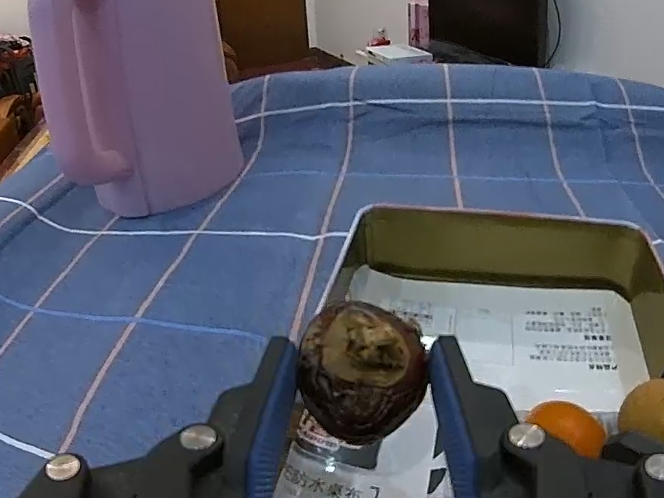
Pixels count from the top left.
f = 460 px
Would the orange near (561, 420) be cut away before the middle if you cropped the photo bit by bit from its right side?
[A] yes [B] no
A
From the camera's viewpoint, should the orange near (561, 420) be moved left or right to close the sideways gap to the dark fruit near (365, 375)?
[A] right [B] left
B
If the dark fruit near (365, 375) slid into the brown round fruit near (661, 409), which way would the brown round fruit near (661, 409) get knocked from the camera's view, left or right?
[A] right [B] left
A
